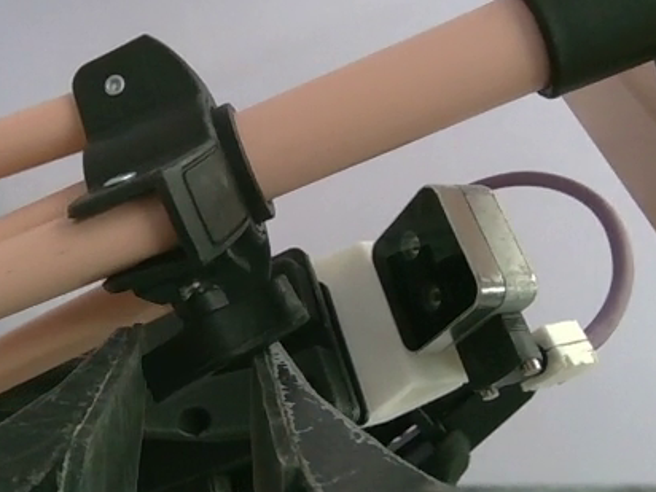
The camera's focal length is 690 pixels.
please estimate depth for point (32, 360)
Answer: 16.1 cm
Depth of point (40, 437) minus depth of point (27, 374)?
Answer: -8.1 cm
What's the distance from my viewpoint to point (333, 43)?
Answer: 61.9 cm
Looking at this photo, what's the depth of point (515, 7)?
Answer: 12.9 cm
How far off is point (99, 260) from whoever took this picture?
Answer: 11.8 cm
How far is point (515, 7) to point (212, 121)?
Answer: 6.0 cm
